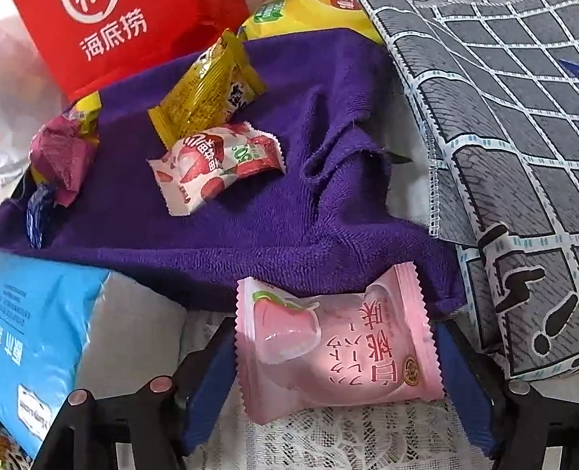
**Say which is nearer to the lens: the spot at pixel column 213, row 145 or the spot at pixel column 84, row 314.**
spot at pixel column 84, row 314

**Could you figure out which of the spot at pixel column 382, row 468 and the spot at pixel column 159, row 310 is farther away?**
spot at pixel column 159, row 310

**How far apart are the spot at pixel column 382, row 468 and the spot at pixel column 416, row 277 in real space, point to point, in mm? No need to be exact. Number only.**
72

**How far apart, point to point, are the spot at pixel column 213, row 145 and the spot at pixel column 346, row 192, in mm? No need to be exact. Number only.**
86

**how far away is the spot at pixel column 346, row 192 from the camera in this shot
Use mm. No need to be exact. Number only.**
110

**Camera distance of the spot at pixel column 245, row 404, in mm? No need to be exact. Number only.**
95

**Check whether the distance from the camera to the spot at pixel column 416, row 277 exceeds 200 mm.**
no

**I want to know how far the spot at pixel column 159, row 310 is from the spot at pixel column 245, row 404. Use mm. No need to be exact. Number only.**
52

